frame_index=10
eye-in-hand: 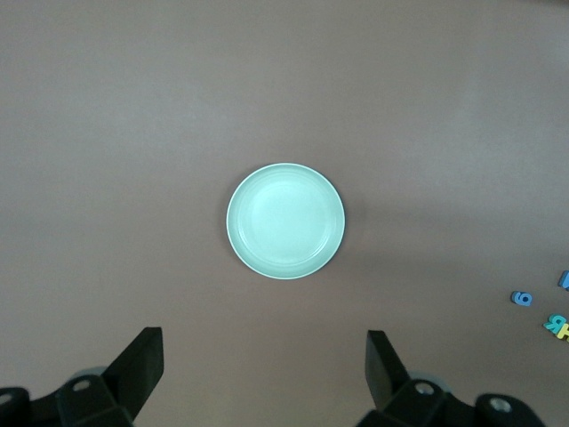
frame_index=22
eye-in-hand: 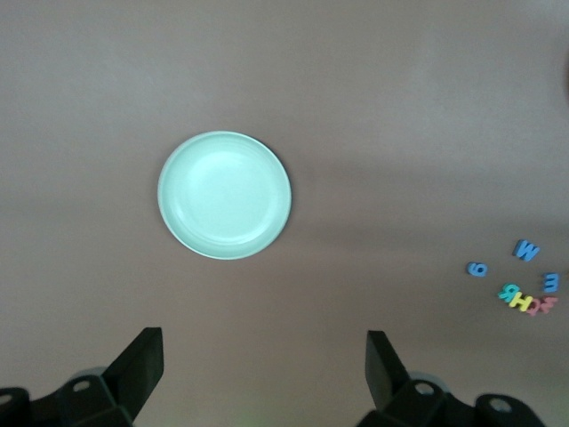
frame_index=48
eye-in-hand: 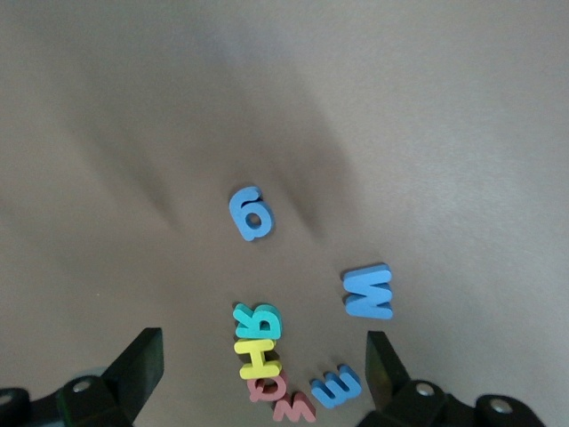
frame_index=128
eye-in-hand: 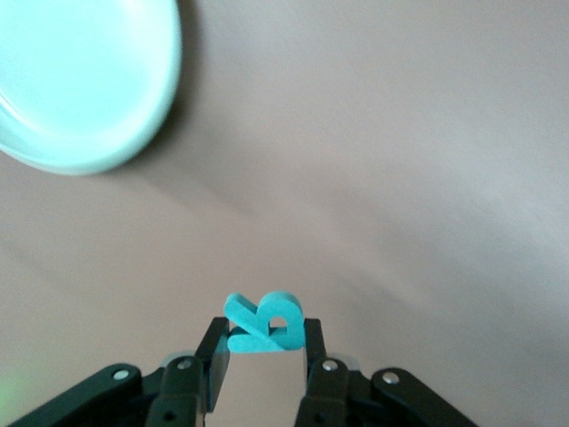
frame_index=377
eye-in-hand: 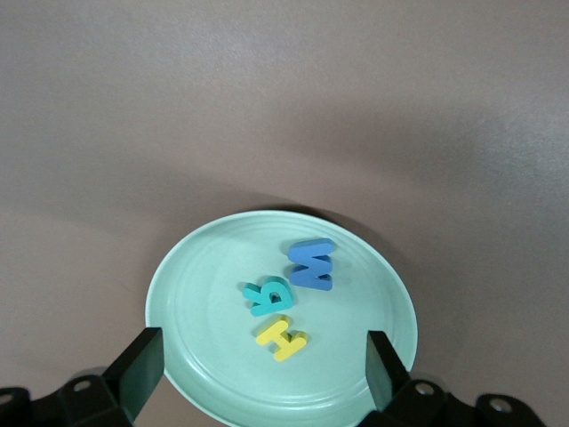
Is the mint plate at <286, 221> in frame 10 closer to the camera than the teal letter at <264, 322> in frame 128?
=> no
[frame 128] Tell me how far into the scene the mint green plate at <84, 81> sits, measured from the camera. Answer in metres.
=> 0.260
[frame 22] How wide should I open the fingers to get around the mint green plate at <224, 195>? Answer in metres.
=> 0.202
